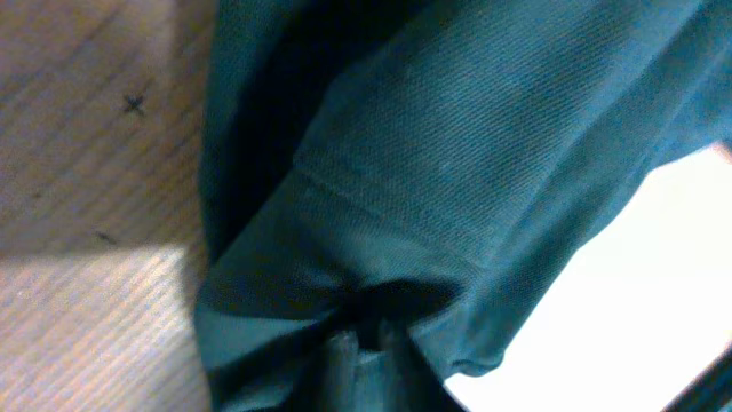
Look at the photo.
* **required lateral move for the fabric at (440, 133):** Right
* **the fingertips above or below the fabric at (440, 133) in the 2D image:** Below
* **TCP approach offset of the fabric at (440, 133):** 0.3 inches
